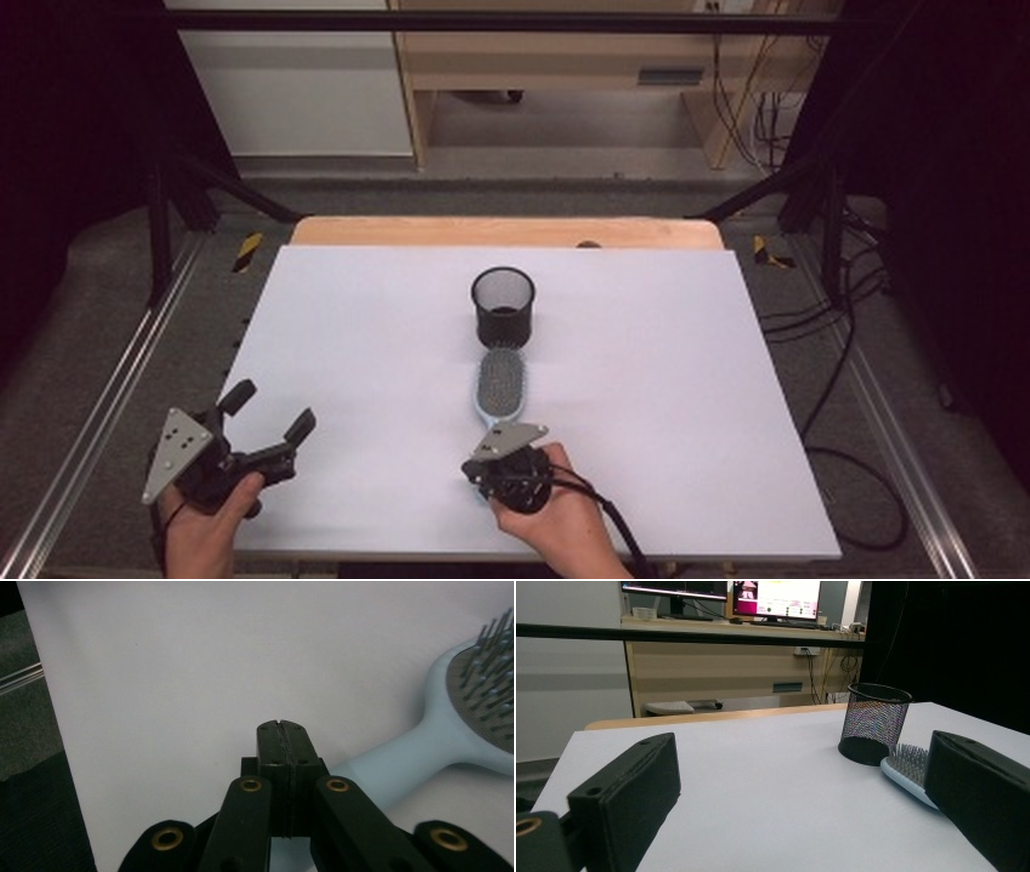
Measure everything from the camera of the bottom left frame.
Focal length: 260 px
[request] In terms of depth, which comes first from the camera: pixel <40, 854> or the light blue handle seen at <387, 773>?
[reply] For pixel <40, 854> versus the light blue handle seen at <387, 773>, closer to the camera is the light blue handle seen at <387, 773>.
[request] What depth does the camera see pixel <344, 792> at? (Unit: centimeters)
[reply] From the viewpoint of this photo, pixel <344, 792> is 7.0 cm away.
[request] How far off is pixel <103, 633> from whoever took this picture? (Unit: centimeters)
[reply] Along the camera's viewing axis, pixel <103, 633> is 18.5 cm out.
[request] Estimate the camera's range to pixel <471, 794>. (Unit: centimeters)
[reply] The depth of pixel <471, 794> is 12.1 cm.
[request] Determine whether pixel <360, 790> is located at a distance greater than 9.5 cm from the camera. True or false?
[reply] False
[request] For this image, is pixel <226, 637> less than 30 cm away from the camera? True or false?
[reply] True
